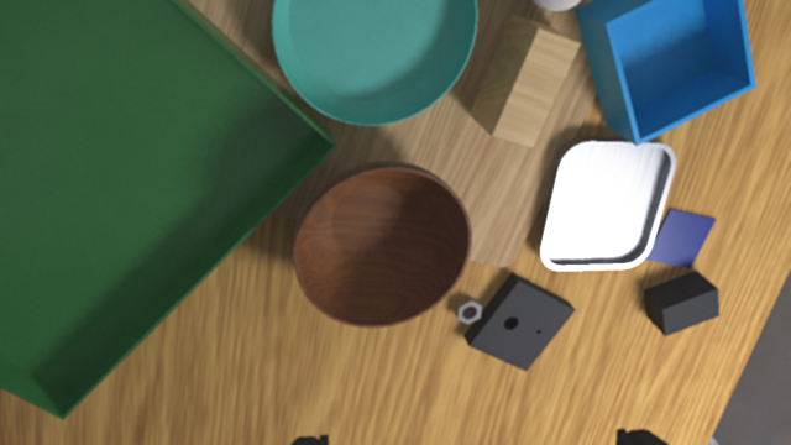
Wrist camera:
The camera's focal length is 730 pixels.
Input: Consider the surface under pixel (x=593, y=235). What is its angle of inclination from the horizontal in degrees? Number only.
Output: 0
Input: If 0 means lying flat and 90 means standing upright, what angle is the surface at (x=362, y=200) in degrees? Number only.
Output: 0
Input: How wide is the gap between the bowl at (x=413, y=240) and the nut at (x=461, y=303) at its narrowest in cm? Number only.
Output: 5.7
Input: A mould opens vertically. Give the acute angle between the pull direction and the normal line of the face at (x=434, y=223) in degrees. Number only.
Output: 43
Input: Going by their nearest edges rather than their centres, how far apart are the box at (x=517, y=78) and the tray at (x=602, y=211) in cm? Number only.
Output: 4.6
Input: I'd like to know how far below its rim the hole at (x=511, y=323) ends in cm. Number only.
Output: 1.0
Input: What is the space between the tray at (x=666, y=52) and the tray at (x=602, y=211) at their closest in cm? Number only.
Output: 0.9
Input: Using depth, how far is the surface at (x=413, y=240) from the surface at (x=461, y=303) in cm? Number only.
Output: 7.8
